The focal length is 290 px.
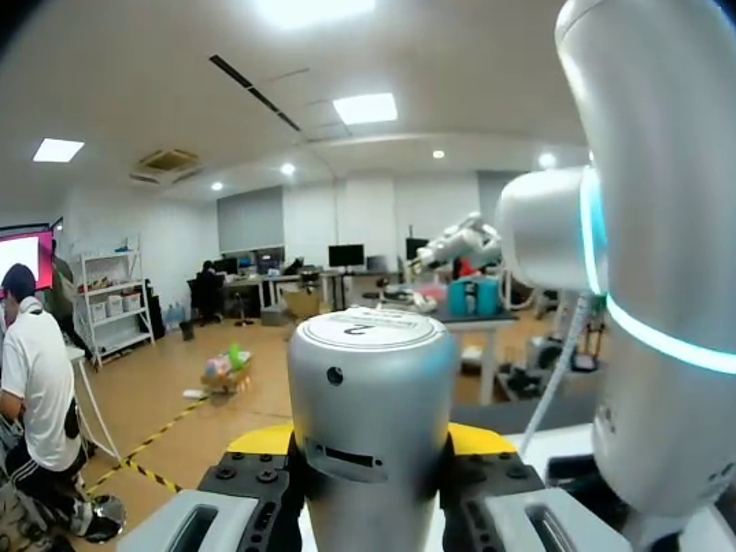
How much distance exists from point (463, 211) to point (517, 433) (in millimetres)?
4857

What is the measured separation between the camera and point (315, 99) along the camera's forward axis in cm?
245.5

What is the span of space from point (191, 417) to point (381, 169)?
4.487 metres

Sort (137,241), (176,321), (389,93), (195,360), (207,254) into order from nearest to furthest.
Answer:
(389,93), (195,360), (137,241), (176,321), (207,254)

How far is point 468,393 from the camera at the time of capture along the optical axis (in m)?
2.007

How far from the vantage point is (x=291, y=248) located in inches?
206.93

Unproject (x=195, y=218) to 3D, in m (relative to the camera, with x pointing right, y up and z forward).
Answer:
(-3.385, 1.198, 4.924)

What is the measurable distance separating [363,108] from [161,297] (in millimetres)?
4334

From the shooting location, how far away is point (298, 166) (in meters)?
4.288

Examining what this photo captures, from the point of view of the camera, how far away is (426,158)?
14.021ft

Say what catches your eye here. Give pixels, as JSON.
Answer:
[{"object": "silver probe", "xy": [373, 375]}]

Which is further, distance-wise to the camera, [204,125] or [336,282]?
[336,282]

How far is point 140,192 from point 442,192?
522.1 centimetres

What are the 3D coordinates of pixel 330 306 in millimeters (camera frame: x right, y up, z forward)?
(-611, -494, 4753)

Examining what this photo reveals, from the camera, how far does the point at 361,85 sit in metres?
2.275

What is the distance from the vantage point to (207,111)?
2211mm

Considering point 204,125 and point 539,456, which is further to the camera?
point 204,125

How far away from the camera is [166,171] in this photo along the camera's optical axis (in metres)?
3.349
